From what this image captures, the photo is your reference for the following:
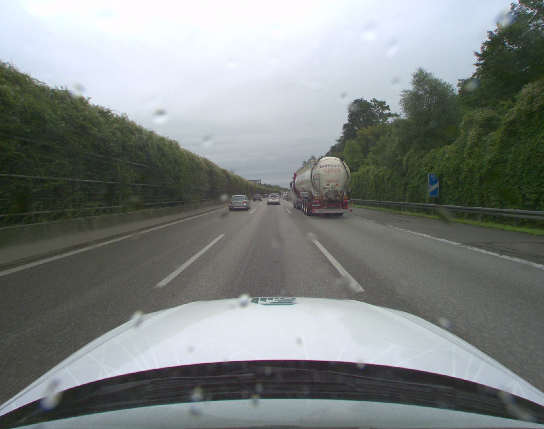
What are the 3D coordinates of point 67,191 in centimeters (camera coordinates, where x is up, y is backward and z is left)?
(77, -888, 666)

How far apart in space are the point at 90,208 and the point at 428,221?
14783 mm

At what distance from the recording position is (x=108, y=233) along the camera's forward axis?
9.80 metres

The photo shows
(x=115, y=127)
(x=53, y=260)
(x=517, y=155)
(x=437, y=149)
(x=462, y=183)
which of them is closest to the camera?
(x=53, y=260)

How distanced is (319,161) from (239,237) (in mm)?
7966

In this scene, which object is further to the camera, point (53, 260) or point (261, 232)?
point (261, 232)

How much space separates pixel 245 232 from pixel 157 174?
7921 millimetres

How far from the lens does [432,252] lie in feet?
22.8

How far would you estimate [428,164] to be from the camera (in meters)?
19.7

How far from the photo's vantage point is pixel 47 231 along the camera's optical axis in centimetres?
739

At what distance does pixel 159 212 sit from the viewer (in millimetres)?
14670

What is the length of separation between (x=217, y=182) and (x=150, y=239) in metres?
22.6

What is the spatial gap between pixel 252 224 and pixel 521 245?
1030 centimetres

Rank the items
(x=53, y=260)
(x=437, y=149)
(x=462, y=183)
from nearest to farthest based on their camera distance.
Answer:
(x=53, y=260), (x=462, y=183), (x=437, y=149)

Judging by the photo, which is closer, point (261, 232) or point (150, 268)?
point (150, 268)

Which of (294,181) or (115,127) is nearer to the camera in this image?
(115,127)

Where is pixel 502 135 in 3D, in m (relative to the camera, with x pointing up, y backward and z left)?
(3.81, -13.16, -11.13)

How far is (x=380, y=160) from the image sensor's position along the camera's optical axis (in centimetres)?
2845

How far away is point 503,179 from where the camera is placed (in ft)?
44.6

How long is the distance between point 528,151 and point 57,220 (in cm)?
1821

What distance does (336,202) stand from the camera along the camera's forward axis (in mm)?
18500

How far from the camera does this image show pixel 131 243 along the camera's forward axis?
348 inches

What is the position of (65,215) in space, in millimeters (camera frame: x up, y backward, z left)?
(-15, -9045, 6813)
